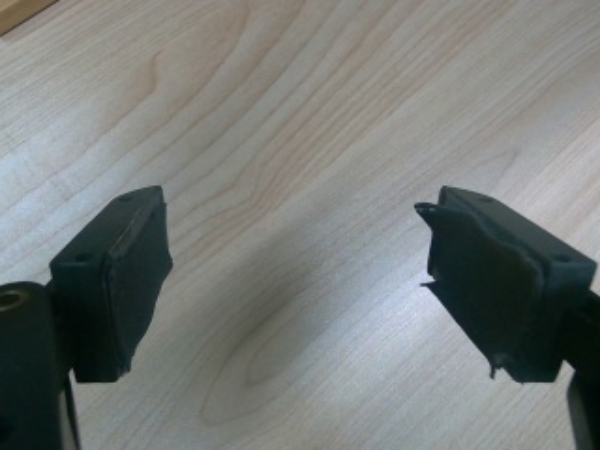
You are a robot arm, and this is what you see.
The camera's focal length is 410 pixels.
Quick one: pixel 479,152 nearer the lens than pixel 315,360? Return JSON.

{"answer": false}

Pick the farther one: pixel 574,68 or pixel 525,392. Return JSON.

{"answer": "pixel 574,68"}

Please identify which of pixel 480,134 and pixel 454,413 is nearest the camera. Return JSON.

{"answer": "pixel 454,413"}

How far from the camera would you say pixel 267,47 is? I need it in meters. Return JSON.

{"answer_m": 0.179}

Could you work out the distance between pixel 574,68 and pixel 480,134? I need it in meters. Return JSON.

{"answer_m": 0.062}

